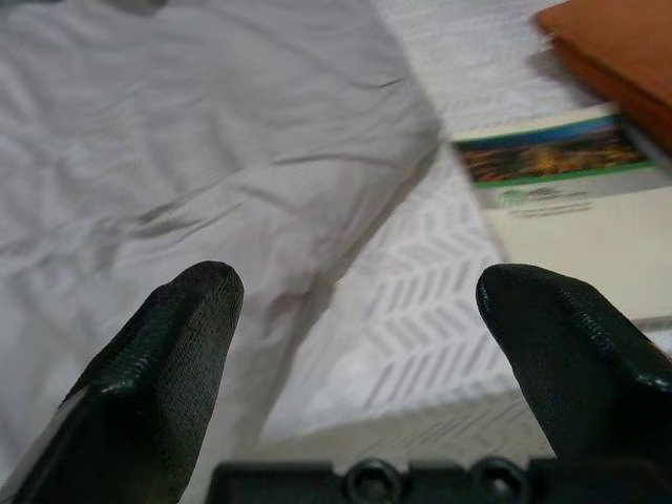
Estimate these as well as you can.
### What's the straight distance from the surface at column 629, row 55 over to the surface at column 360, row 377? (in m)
0.451 m

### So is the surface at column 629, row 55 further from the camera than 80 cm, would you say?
no

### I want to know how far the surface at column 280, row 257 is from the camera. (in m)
0.316 m

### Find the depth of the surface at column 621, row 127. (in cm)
48.9 cm

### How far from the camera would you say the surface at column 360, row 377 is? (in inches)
13.1 in

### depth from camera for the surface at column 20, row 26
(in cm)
80.6 cm

